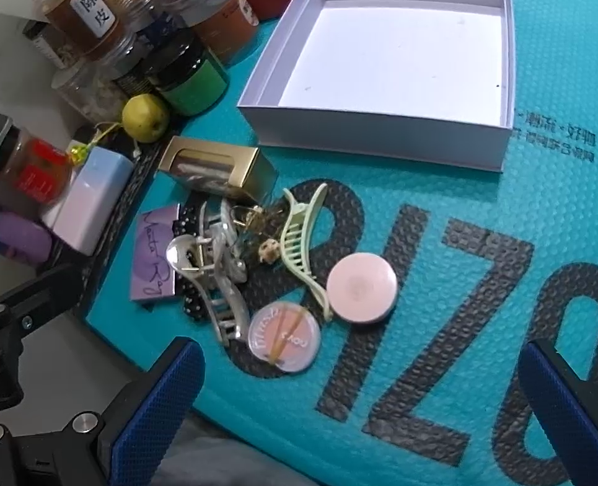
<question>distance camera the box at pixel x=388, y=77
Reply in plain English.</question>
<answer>33.5 centimetres, roughly.</answer>
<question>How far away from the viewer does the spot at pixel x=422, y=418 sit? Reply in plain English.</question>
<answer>Somewhere near 23.5 centimetres.</answer>
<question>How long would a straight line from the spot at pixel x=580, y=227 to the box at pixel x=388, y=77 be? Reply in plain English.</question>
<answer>It comes to 22.3 centimetres.</answer>
